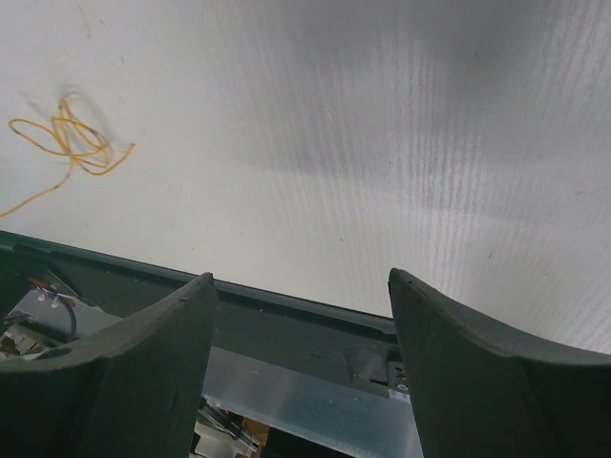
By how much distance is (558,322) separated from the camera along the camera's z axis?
21.0cm

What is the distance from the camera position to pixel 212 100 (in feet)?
0.568

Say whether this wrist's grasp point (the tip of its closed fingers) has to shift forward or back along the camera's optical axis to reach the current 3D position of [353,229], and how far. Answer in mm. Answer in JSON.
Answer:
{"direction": "forward", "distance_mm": 59}

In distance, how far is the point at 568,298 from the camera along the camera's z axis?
191 mm

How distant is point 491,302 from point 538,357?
0.555 feet

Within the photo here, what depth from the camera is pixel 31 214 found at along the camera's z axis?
36.0 centimetres

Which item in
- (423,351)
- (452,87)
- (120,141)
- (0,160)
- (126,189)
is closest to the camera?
(423,351)

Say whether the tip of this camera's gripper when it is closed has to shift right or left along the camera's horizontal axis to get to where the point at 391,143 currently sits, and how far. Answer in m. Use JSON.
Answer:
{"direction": "right", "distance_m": 0.037}

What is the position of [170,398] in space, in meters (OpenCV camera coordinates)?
(-0.036, 0.043, 0.097)

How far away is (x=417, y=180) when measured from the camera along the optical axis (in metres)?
0.168

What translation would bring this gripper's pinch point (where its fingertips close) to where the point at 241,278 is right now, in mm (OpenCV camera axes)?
(-52, 18, 156)

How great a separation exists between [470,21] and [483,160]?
5.4 cm

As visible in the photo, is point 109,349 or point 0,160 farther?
point 0,160

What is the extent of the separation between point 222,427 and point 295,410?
451 mm

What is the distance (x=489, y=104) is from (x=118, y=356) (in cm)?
13.6

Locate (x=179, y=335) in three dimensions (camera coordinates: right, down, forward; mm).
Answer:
(-36, 28, 104)

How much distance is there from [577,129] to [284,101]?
0.110 meters

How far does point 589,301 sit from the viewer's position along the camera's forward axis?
0.617 feet

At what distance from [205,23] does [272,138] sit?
0.181ft

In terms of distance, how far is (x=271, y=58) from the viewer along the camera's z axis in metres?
0.147

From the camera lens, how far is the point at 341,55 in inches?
5.36

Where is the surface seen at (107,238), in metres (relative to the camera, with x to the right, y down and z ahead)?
(-0.182, 0.004, 0.339)

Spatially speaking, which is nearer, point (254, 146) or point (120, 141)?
point (254, 146)

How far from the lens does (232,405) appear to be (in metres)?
0.785

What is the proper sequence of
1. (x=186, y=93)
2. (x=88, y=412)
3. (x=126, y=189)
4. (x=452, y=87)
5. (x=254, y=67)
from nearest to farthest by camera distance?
(x=88, y=412) < (x=452, y=87) < (x=254, y=67) < (x=186, y=93) < (x=126, y=189)

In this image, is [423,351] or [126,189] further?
[126,189]

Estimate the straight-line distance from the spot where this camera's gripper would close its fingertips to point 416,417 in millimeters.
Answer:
63
